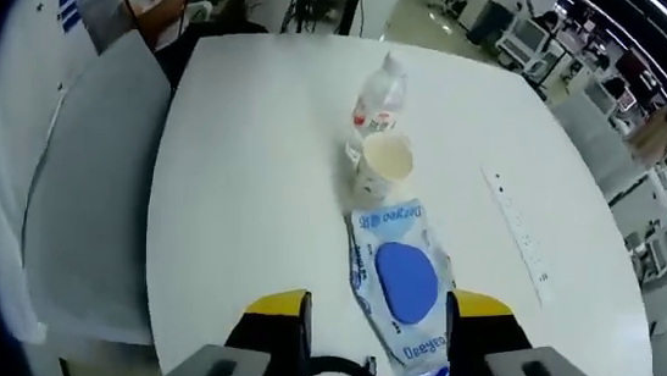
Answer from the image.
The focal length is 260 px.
Input: Give the true size of the cup along its longest axis.
Output: 3.6 inches end to end.
Input: 3.7 inches: is the cup wider than that?
Output: No.
Input: Please tell me the depth of the cup as seen from the camera.
Output: The depth is 11.9 inches.
